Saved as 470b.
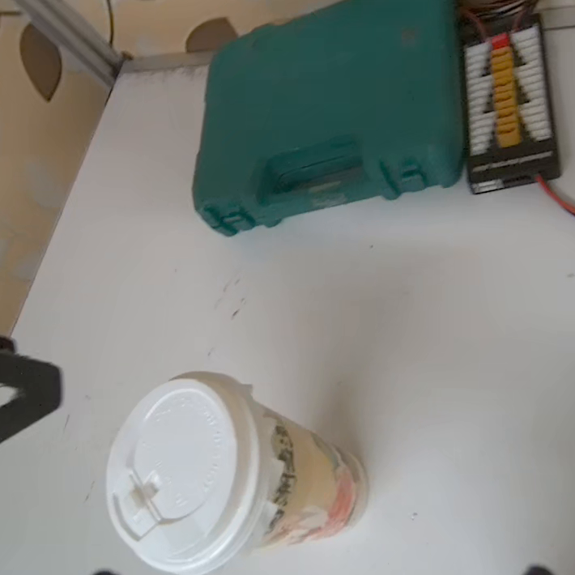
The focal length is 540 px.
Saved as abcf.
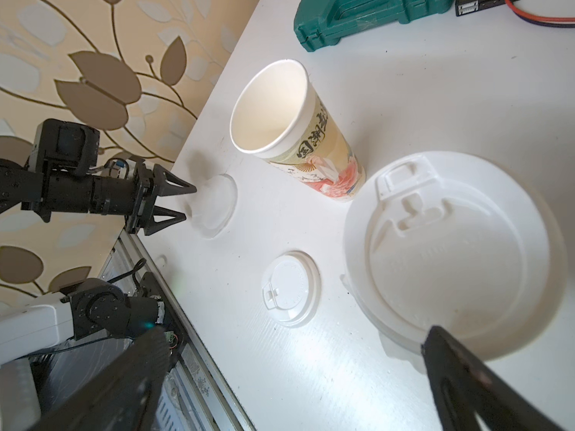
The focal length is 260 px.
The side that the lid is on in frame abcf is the right.
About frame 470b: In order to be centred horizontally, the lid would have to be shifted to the right.
